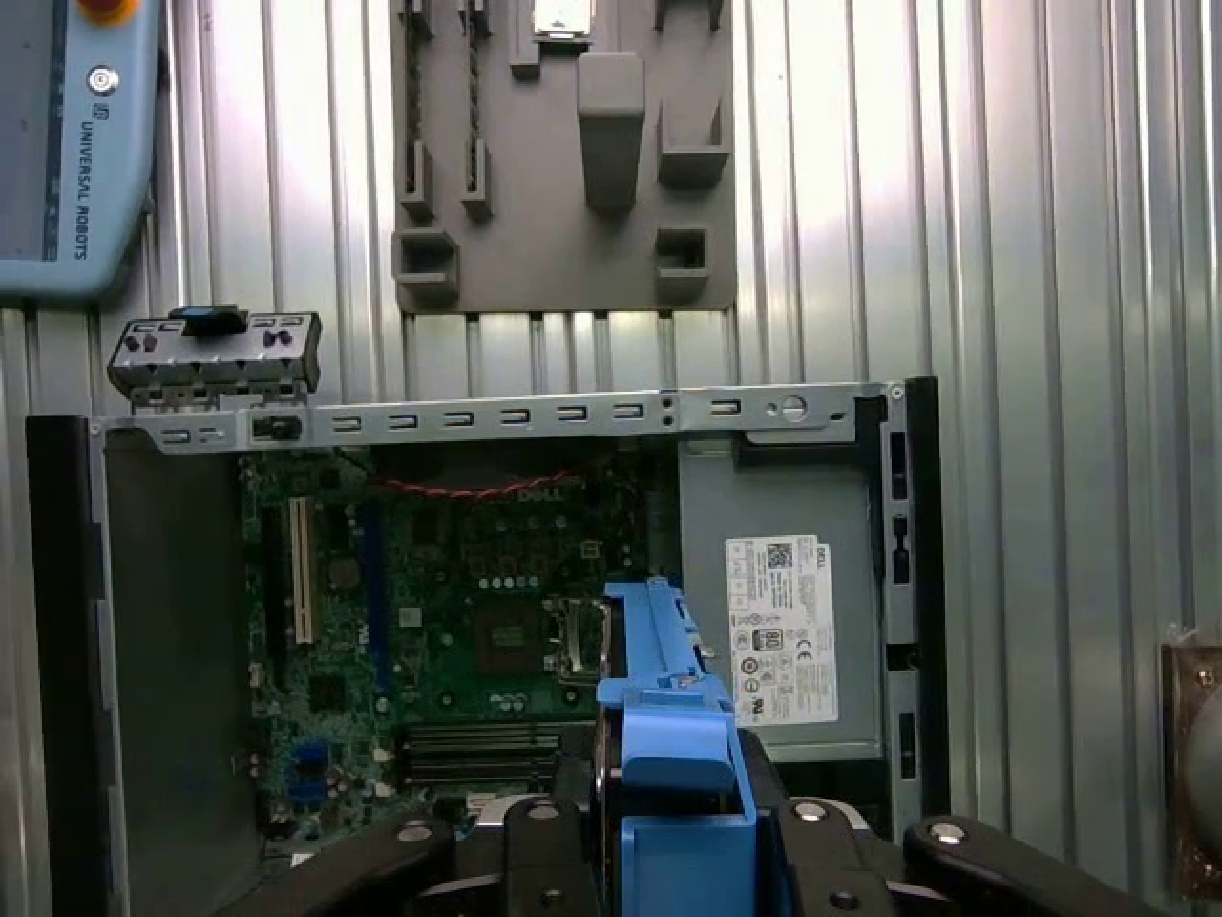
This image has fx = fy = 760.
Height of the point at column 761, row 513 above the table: 16.0 cm
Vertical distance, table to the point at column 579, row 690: 2.0 cm
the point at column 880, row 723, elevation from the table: 16.1 cm
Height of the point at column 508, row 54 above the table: 1.8 cm
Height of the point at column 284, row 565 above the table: 2.4 cm
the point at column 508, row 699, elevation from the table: 2.0 cm
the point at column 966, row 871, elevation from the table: 36.9 cm
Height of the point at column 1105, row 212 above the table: 0.0 cm
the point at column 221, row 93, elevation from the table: 0.0 cm
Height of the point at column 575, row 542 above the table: 2.1 cm
